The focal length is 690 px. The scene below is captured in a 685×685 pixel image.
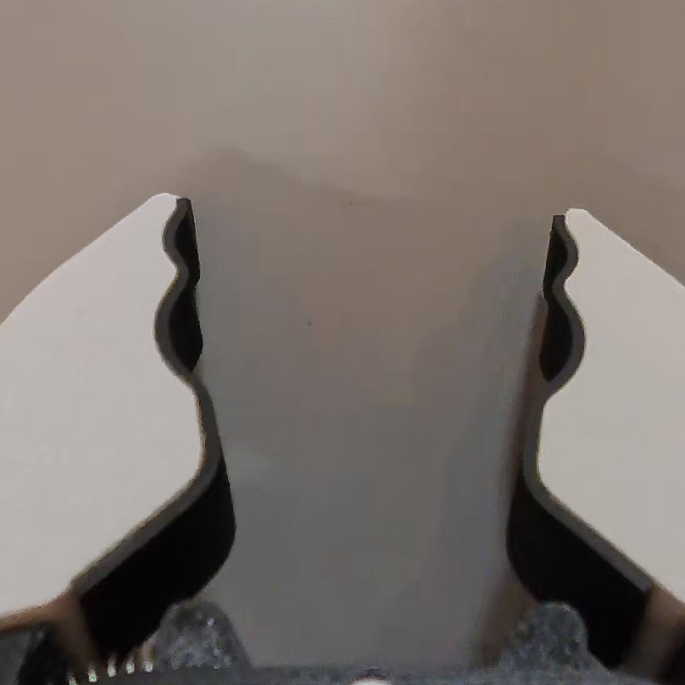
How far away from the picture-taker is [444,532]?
14.5 centimetres

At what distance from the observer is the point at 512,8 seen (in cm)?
15.5

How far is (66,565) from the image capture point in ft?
0.23

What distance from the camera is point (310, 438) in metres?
0.14

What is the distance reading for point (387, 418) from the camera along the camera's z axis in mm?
145

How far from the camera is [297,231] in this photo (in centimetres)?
14.6

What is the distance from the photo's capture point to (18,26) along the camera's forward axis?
14.3 cm

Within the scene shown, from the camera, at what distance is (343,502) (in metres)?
0.14

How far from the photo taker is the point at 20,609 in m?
0.07
